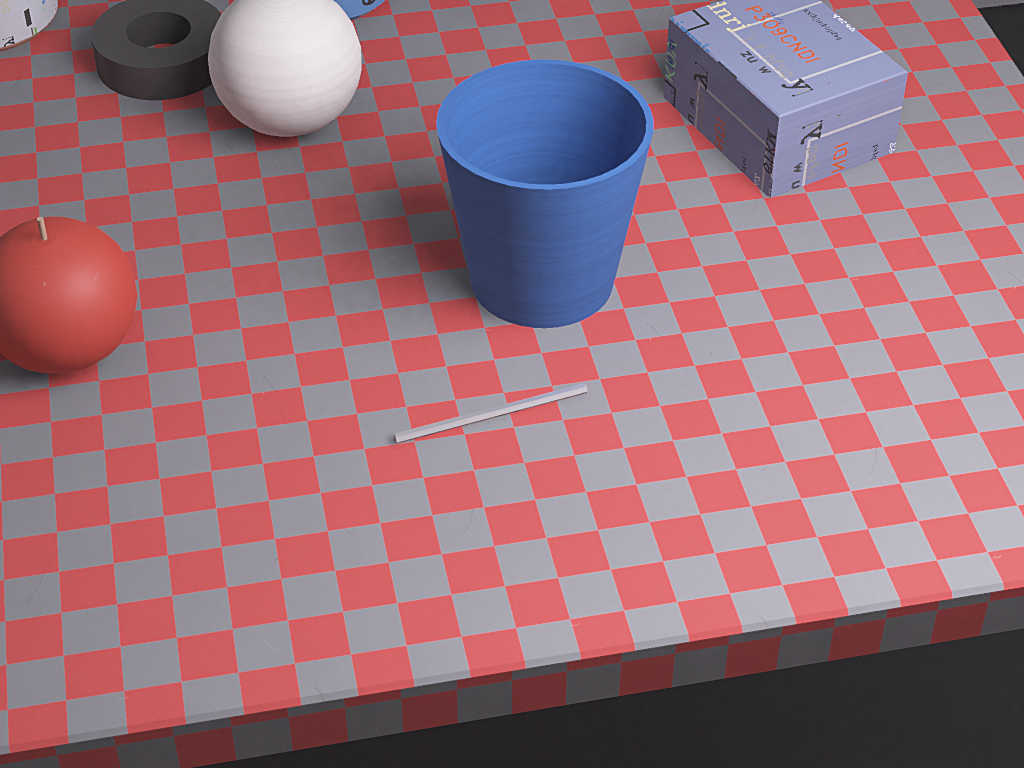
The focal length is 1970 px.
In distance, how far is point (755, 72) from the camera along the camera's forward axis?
35.41 inches

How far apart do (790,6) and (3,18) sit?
38.7 centimetres

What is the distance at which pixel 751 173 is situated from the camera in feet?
3.000

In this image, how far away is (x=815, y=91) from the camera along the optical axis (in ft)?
2.916

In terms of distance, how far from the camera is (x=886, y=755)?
1.535 metres

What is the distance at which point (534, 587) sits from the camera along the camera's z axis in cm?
74.0

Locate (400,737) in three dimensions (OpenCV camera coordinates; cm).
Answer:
(-8.8, 27.8, 154.6)

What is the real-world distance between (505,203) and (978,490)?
21.9cm

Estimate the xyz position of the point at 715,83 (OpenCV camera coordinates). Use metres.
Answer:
(0.095, -0.140, 0.915)

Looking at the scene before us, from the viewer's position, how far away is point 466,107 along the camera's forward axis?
32.67 inches

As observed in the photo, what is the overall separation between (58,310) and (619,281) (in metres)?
0.243

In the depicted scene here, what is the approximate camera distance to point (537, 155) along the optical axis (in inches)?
33.93

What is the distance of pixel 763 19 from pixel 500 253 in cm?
20.8

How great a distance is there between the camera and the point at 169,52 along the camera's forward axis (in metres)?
0.959

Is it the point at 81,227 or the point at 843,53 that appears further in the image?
the point at 843,53

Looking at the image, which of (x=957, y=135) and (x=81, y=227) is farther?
(x=957, y=135)

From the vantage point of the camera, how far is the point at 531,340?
839 mm

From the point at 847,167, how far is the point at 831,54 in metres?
0.053

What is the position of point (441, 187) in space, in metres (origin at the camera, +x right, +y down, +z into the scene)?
(-0.033, -0.091, 0.914)

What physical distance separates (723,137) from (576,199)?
16.7 cm

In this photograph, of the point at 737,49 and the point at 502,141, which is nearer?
the point at 502,141
